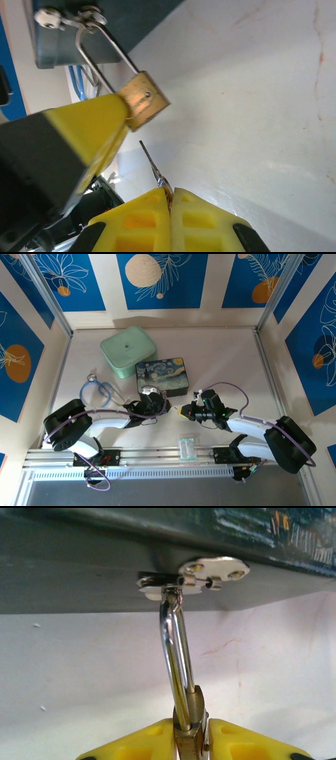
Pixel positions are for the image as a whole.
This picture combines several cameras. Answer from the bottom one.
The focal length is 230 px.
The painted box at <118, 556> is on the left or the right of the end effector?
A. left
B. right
A. left
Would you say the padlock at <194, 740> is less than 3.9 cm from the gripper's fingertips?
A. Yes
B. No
A. Yes
